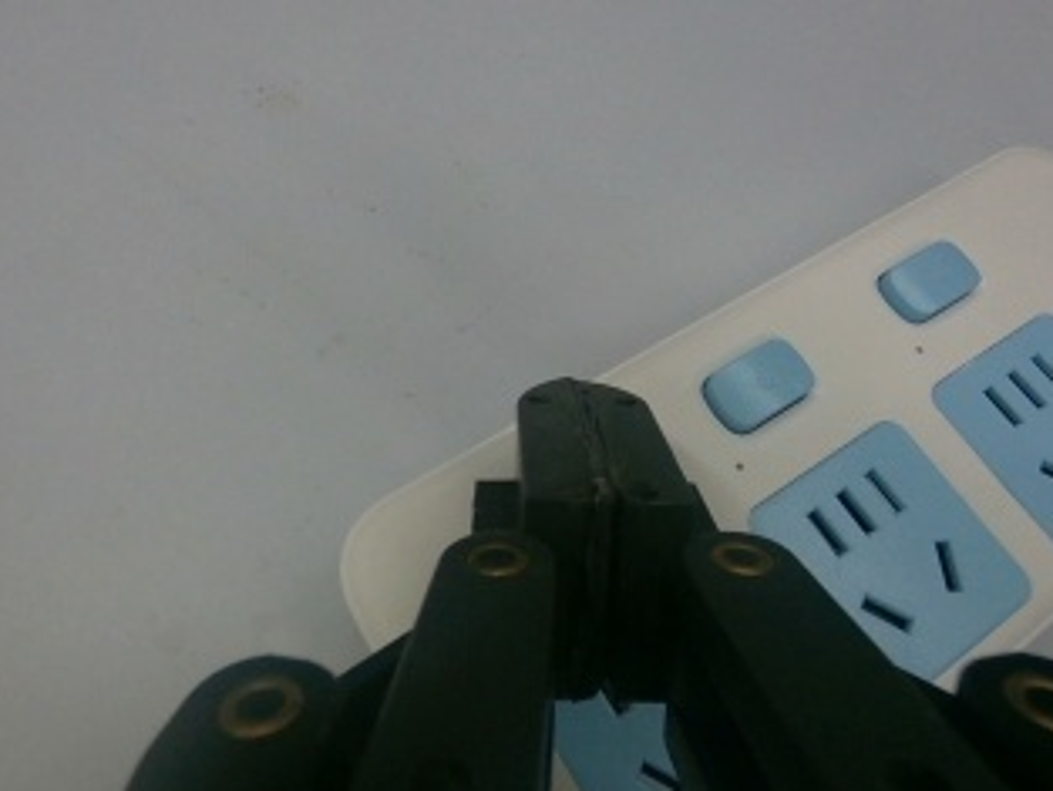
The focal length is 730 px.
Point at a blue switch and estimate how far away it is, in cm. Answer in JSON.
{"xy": [933, 277], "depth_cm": 13.2}
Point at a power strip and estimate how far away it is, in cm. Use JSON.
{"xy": [940, 412], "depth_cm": 12.3}
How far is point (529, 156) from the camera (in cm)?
17.6
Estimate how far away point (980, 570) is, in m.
0.11
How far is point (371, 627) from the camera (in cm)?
10.3
